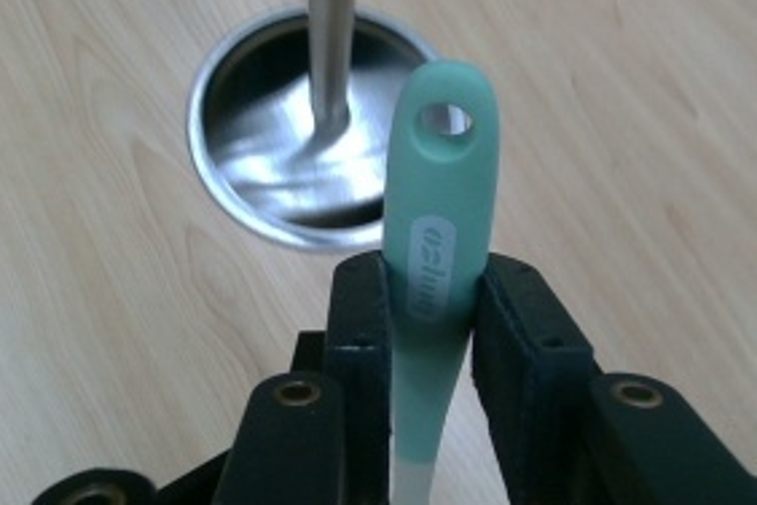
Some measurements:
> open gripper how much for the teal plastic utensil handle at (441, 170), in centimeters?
1.7 cm or so.
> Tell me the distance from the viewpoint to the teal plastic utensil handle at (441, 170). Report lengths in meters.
Looks like 0.087 m.
